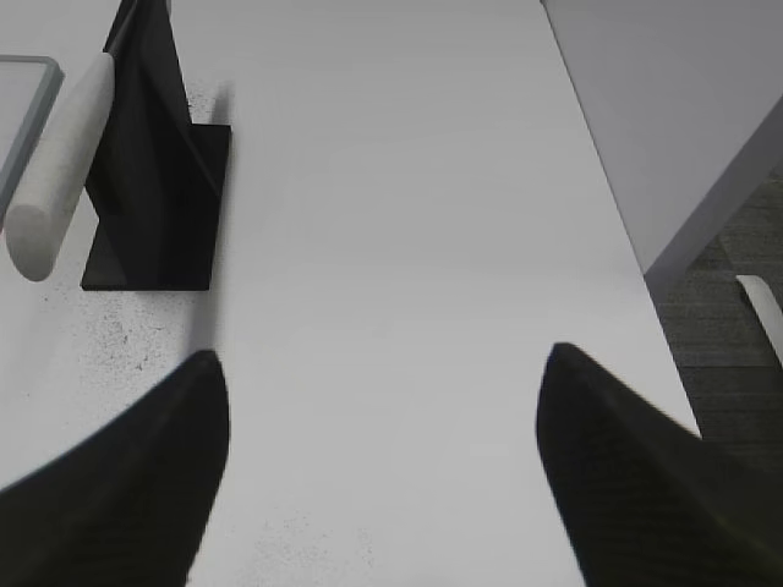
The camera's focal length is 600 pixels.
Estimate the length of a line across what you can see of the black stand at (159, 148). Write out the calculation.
True size ≈ 17.2 cm
Edge pixels: (140, 290), (174, 44)
Size in the image = √((174 − 140)² + (290 − 44)²) = 248 px
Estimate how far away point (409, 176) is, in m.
0.46
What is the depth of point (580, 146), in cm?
50.1
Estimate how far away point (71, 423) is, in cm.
33.1
